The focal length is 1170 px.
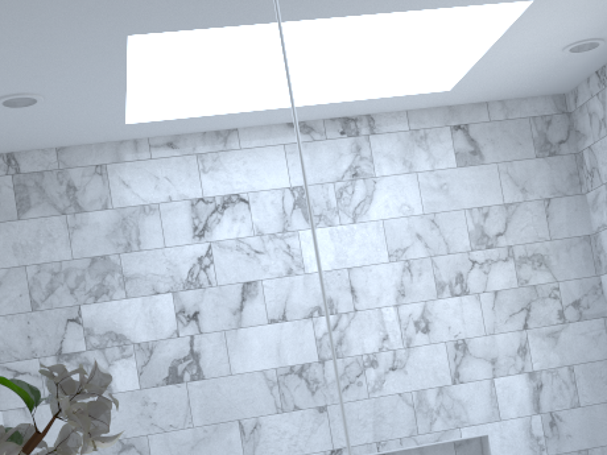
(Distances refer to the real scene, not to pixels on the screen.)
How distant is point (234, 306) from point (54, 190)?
1.35 meters

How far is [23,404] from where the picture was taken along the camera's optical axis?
6363mm

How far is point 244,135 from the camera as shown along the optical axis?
23.3 feet

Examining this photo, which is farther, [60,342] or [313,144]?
[313,144]

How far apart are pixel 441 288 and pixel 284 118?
4.75 feet

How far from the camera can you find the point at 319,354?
20.6ft

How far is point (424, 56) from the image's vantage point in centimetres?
712

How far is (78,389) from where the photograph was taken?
4.32ft

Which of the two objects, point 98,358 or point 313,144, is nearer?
point 98,358

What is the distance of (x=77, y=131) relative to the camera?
7.02 metres

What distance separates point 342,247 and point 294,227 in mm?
306

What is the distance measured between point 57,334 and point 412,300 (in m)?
1.97

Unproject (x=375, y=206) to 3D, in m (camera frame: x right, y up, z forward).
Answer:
(0.42, 0.12, 6.79)

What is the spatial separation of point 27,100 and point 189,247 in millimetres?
1212

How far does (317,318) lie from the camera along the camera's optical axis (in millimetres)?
6414

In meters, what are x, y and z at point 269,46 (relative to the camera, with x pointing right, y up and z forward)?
(-0.20, 1.08, 7.19)

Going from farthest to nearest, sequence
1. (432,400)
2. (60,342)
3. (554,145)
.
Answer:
(554,145) → (60,342) → (432,400)

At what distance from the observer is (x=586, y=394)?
20.0 ft

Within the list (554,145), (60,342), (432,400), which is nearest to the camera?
(432,400)

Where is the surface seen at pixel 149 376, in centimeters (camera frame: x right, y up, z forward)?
(-83, -81, 634)

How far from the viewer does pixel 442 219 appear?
22.0 feet

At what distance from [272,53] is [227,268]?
1397 mm

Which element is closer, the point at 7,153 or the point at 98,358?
the point at 98,358
